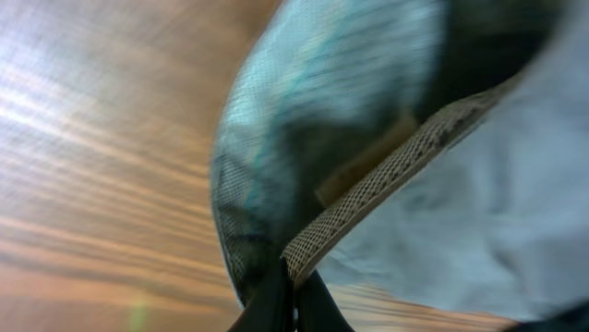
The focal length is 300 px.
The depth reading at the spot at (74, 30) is 105 millimeters.
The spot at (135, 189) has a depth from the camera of 151 millimeters.
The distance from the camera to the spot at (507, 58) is 148 millimeters.
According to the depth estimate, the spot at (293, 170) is 159 millimeters from the camera.
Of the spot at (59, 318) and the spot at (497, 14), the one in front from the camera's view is the spot at (497, 14).
